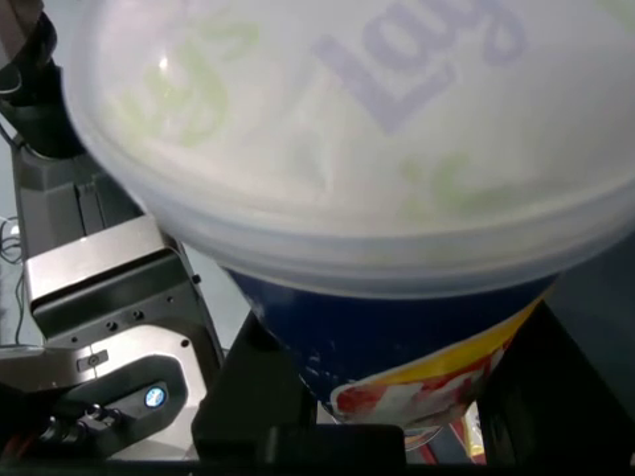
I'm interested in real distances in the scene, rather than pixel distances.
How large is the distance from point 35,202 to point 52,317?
13.3 centimetres

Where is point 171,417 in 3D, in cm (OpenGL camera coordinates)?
(-12.3, -15.2, -37.6)

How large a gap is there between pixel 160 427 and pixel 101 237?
18.9 cm

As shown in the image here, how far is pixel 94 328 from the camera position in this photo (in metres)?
0.417

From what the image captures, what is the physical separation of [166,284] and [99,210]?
4.17 inches

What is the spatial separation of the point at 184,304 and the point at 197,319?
0.86 inches

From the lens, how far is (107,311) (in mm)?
427

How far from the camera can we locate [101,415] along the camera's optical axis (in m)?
0.367

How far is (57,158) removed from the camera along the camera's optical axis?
48.5cm

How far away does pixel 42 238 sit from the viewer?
1.449ft

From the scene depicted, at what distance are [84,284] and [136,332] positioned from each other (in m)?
0.066

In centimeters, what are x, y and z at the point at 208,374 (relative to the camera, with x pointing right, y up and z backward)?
(-9.4, -11.9, -38.5)

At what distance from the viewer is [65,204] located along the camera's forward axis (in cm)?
46.5

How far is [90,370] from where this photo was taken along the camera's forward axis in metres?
0.379

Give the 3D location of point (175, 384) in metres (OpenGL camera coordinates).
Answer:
(-0.124, -0.128, -0.390)

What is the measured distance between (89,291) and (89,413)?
0.350ft

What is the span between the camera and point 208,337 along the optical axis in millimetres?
409

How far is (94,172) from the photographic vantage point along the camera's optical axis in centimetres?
48.6
